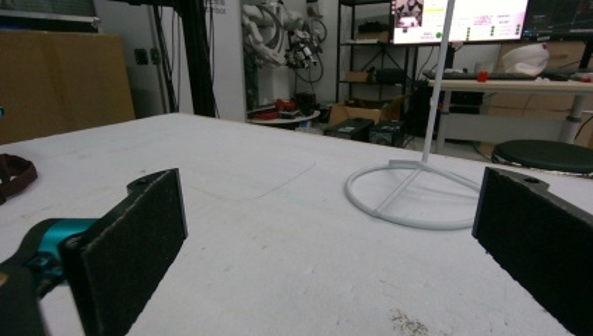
pixel <551, 42> observed depth: 1.41 meters.
distance from camera to pixel <200, 228>: 0.25 meters.
range to pixel <28, 121>: 1.55 meters.
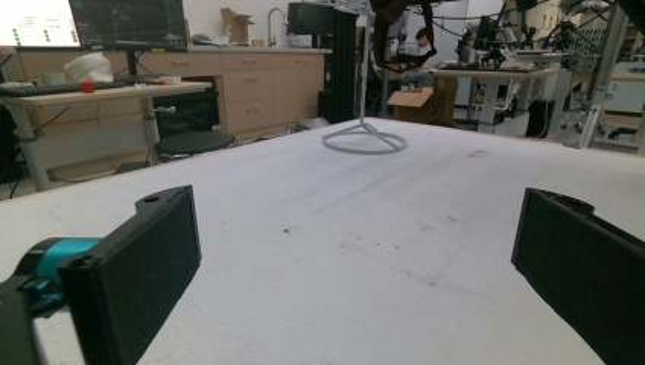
pixel <419, 206> observed depth: 0.32 meters.
distance from camera to pixel <534, 41>: 1.84 meters.
range to pixel <204, 37>: 2.87 meters.
